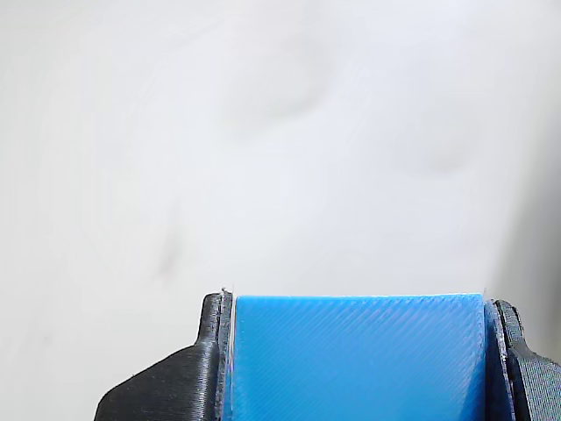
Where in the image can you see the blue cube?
(356, 355)

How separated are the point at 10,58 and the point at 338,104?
0.19 metres

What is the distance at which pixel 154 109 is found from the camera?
286 millimetres

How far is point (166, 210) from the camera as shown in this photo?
10.56 inches

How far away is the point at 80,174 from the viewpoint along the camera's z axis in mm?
274

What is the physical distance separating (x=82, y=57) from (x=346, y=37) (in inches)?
5.57

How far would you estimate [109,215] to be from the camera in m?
0.27

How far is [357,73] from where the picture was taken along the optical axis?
294mm

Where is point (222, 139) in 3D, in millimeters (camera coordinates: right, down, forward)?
(-35, -34, 281)

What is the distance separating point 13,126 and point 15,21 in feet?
0.25

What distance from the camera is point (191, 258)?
0.26 meters

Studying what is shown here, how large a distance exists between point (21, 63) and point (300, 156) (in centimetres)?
16.8

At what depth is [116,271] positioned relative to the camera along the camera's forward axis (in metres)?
0.26

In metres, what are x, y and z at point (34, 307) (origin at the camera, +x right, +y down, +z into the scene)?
(-0.121, 0.044, 0.251)

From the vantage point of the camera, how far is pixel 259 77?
293mm
